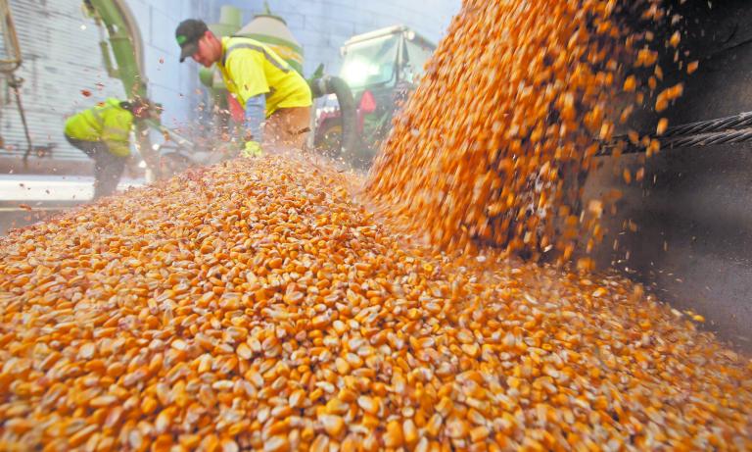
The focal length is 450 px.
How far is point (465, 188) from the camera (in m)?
1.387
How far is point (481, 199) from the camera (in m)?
1.382
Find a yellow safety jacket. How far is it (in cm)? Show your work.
Location: (261, 75)
Opposite edges: (222, 51), (310, 105)
Size in the image = √((310 − 222)² + (105 − 51)²) = 103 px
True size ≈ 57.3 cm
Depth = focal length × true size ÷ size in the image = 450 × 57.3 ÷ 103 = 250.3 cm
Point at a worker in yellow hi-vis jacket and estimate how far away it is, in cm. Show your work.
Location: (254, 84)
Opposite edges: (188, 19), (305, 136)
Size in the image = √((305 − 188)² + (136 − 19)²) = 165 px
True size ≈ 94.2 cm
Depth = focal length × true size ÷ size in the image = 450 × 94.2 ÷ 165 = 256.9 cm
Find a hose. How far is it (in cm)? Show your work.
Location: (344, 107)
Opposite edges: (326, 75), (356, 147)
Size in the image = √((356 − 326)² + (147 − 75)²) = 78 px
True size ≈ 54.7 cm
Depth = focal length × true size ÷ size in the image = 450 × 54.7 ÷ 78 = 315.6 cm
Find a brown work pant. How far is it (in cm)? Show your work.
Location: (288, 126)
Opposite edges: (263, 138), (309, 117)
Size in the image = √((309 − 263)² + (138 − 117)²) = 51 px
True size ≈ 30.0 cm
Depth = focal length × true size ÷ size in the image = 450 × 30.0 ÷ 51 = 264.7 cm
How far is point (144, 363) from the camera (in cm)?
100.3
